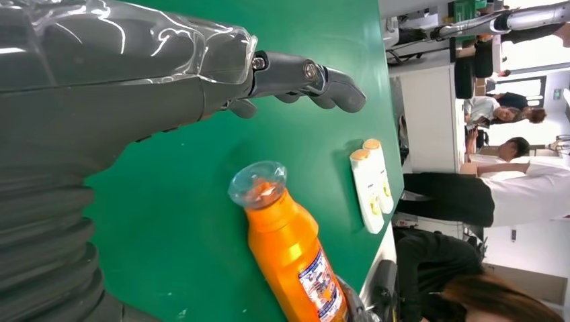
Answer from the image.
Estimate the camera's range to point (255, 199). 255mm
